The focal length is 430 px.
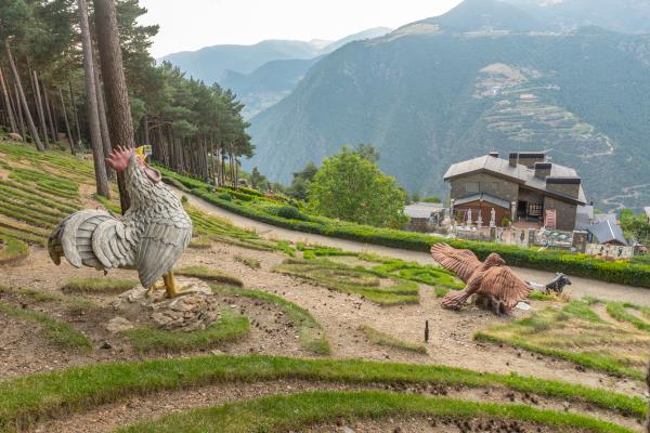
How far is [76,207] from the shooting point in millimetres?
18609

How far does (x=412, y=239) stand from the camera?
84.7ft

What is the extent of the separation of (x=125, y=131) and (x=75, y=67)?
25.6 metres

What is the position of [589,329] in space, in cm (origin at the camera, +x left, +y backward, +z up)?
(-839, -1350, -359)

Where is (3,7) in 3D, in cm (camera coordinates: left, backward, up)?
(2176, -2888, 1420)

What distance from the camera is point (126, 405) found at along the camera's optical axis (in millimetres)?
6570

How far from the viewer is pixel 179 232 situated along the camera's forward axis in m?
8.38

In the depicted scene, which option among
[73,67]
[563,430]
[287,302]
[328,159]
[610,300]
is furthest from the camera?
[328,159]

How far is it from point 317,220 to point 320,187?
10.4 metres

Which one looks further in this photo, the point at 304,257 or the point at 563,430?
the point at 304,257

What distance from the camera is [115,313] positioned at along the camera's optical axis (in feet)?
30.1

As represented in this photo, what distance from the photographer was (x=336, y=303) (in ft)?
44.3

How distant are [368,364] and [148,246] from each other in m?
5.02

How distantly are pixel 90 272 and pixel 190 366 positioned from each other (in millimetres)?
6647

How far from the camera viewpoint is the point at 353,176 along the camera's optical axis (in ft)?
128

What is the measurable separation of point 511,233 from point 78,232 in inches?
1502

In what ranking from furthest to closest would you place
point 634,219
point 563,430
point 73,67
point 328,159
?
point 634,219
point 328,159
point 73,67
point 563,430

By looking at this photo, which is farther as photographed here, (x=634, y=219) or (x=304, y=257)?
(x=634, y=219)

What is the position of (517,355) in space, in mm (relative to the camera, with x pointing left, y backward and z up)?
(-5030, -11148, -3642)

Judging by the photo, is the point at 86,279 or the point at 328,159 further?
the point at 328,159

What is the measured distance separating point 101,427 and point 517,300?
11759 mm

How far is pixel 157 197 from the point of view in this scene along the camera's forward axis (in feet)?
27.4

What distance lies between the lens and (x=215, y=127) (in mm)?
53688
